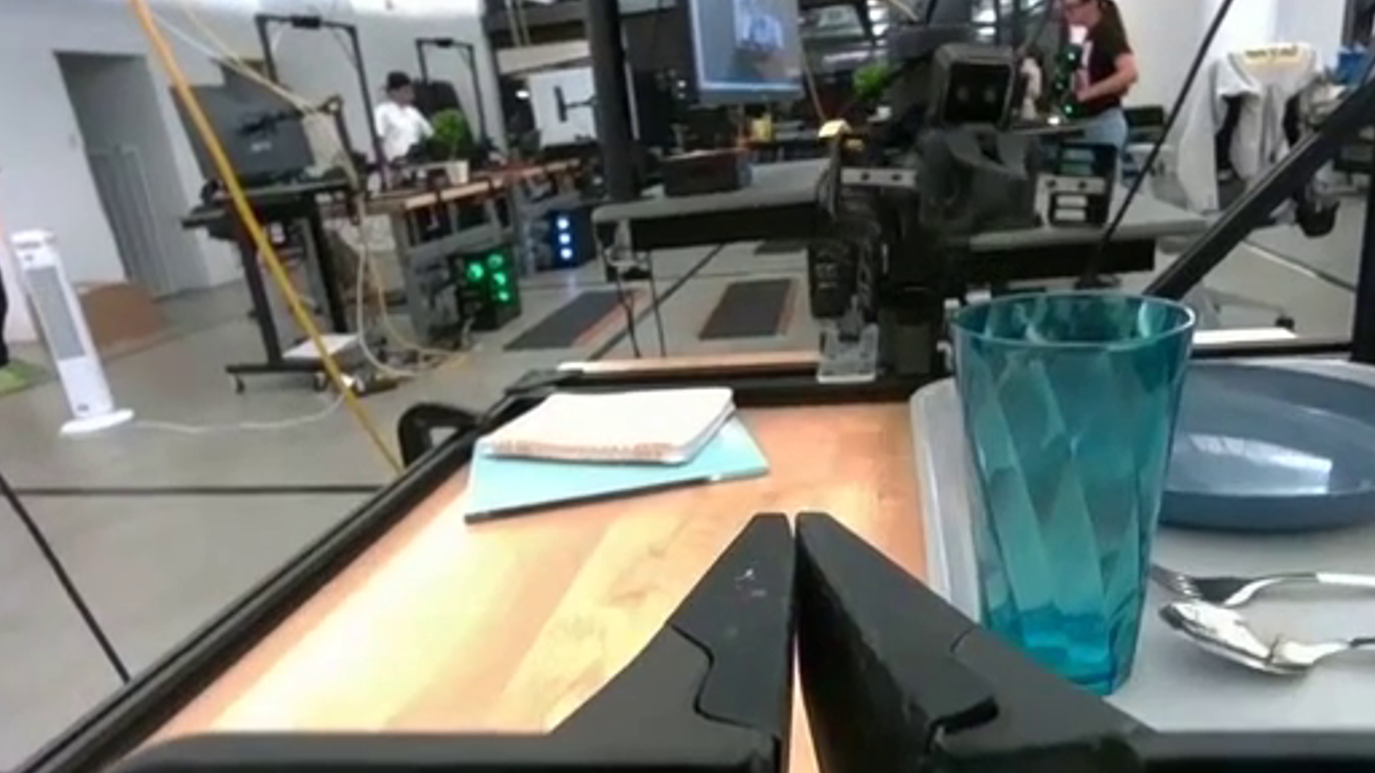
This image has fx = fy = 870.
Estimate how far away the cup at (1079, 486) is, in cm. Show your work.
Actual span ≈ 7.2 cm
Opposite edges: (968, 466), (1158, 501)
Span in the image = √((1158 − 968)² + (501 − 466)²) = 193 px
Distance from the camera = focal length × actual span / span in the image = 870 × 7.2 / 193 = 32.5 cm
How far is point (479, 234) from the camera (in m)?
5.179
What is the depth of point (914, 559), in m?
0.496
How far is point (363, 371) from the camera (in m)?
4.474
